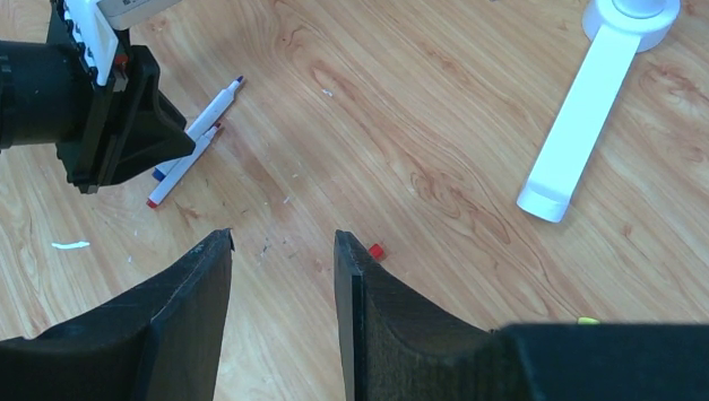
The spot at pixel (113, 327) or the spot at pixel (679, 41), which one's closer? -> the spot at pixel (113, 327)
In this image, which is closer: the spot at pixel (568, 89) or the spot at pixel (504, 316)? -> the spot at pixel (504, 316)
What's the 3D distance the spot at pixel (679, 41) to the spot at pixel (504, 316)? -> about 25.5 cm
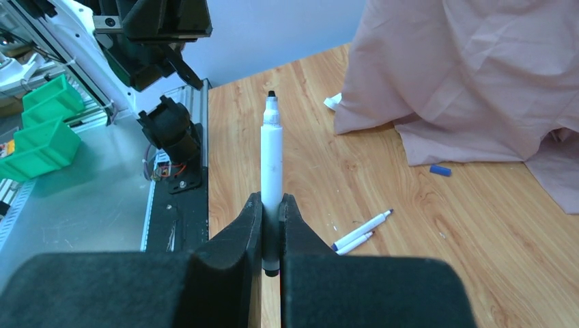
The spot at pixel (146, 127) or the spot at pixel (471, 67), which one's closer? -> the spot at pixel (471, 67)
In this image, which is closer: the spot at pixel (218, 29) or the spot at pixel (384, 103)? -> the spot at pixel (384, 103)
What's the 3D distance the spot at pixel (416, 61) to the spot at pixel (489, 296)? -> about 31.9 cm
